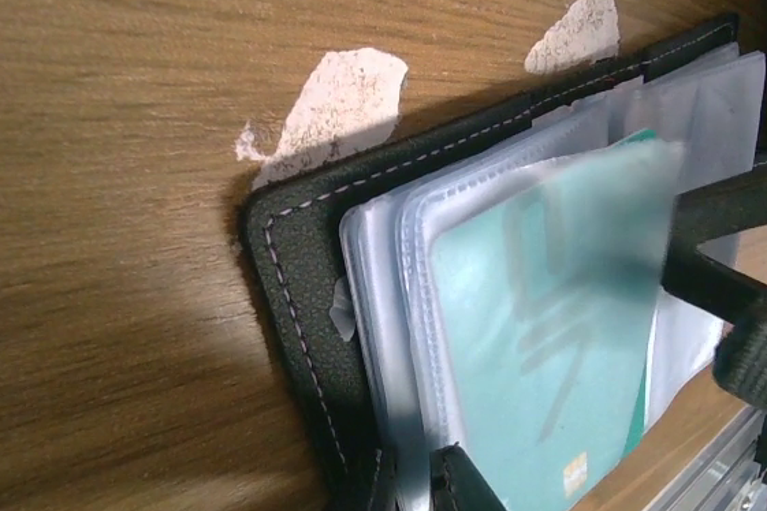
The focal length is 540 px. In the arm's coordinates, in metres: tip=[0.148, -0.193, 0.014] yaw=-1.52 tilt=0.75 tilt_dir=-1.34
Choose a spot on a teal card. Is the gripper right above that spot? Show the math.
Teal card: at (547, 366)
Spot straight below the gripper: (412, 480)
Gap right in the picture ≈ 0.032 m
Gap up in the picture ≈ 0.013 m
Picture right, in the arm's axes = (cos(yaw), sin(yaw)) = (cos(-1.52), sin(-1.52)) = (0.051, -0.999)
Picture up, in the arm's axes = (-sin(yaw), cos(yaw)) = (0.999, 0.051)
Move = gap right · picture right + gap up · picture up = 0.032 · (0.051, -0.999) + 0.013 · (0.999, 0.051) = (0.015, -0.031) m
Target = tip + move = (0.148, -0.193) + (0.015, -0.031) = (0.163, -0.224) m
Distance to move = √(0.015² + (-0.031)²) = 0.034 m
Lined up (within 0.02 m)? 0.034 ≥ 0.02, so no
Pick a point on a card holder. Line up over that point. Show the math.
Card holder: at (294, 269)
Spot straight below the gripper: (412, 480)
Gap right in the picture ≈ -0.017 m
Gap up in the picture ≈ 0.042 m
Picture right, in the arm's axes = (cos(yaw), sin(yaw)) = (cos(-1.52), sin(-1.52)) = (0.051, -0.999)
Picture up, in the arm's axes = (-sin(yaw), cos(yaw)) = (0.999, 0.051)
Move = gap right · picture right + gap up · picture up = -0.017 · (0.051, -0.999) + 0.042 · (0.999, 0.051) = (0.041, 0.019) m
Target = tip + move = (0.148, -0.193) + (0.041, 0.019) = (0.189, -0.174) m
Distance to move = √(0.041² + 0.019²) = 0.045 m
Lined up already (within 0.02 m)? 0.045 ≥ 0.02, so no
